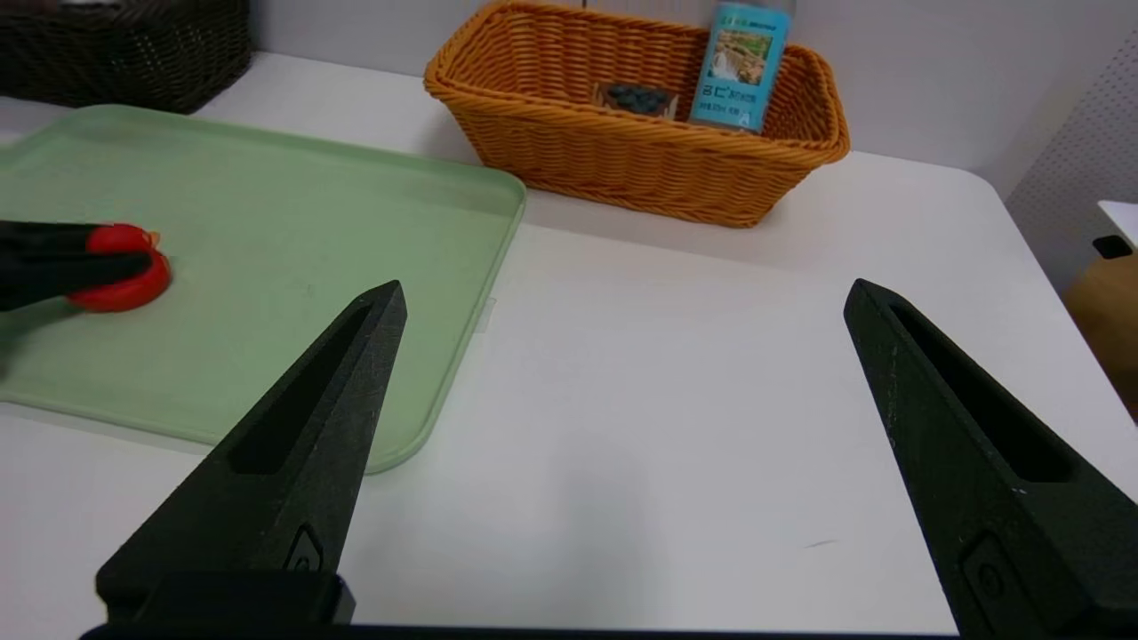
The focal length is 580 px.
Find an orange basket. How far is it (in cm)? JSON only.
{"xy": [516, 69], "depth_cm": 52.0}
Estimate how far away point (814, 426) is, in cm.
32.2
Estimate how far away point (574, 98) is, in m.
0.54
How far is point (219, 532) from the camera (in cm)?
6.8
